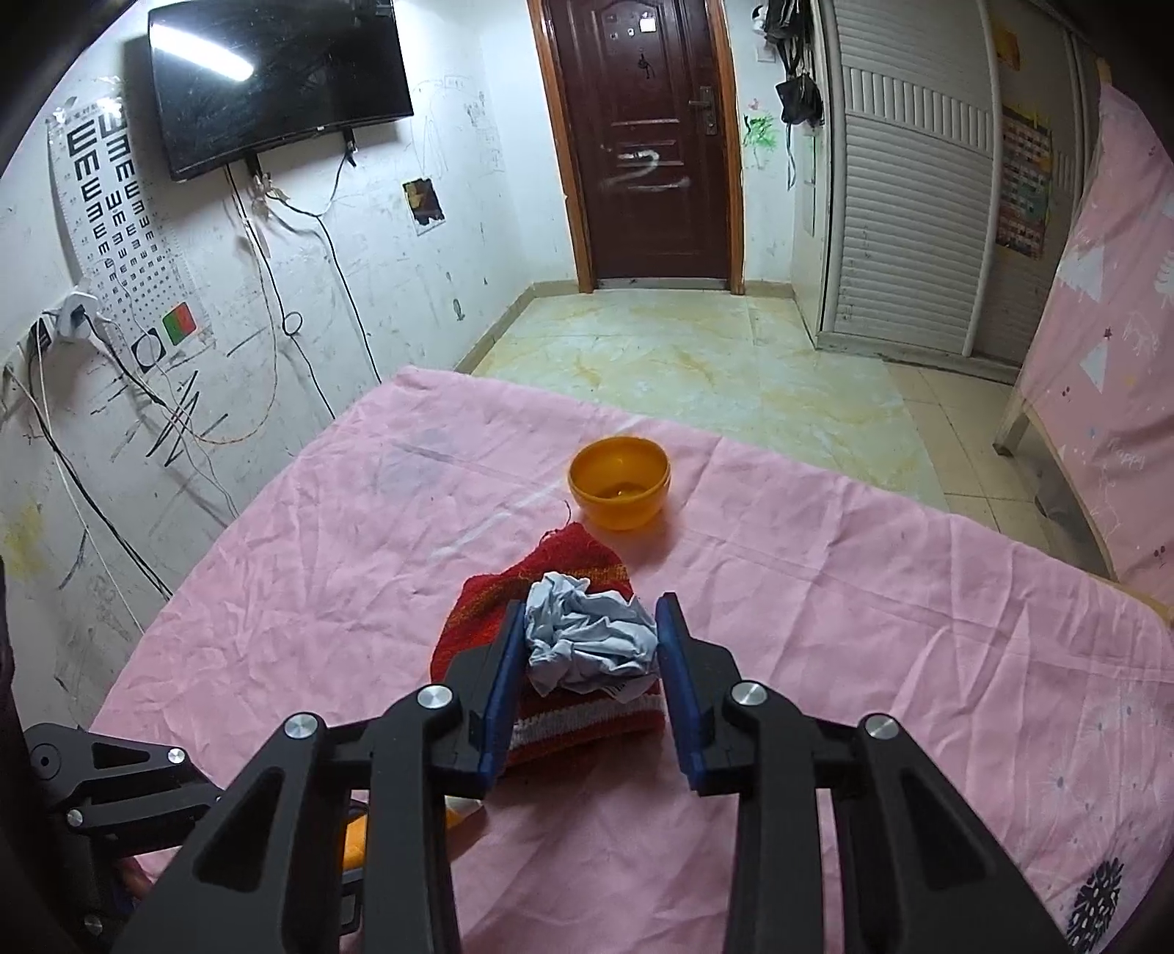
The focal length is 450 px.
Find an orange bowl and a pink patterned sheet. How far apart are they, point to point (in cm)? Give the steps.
Orange bowl: at (617, 478), depth ≈ 18.7 cm
Pink patterned sheet: at (845, 594), depth ≈ 14.6 cm
Difference across the image ≈ 9.5 cm
Depth difference = 18.7 − 14.6 = 4.1 cm
Straight-line distance = √(difference across the image² + depth difference²) = √(9.5² + 4.1²) = 10.3 cm
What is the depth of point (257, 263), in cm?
75.6
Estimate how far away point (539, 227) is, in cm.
210.2
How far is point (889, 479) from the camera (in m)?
1.140
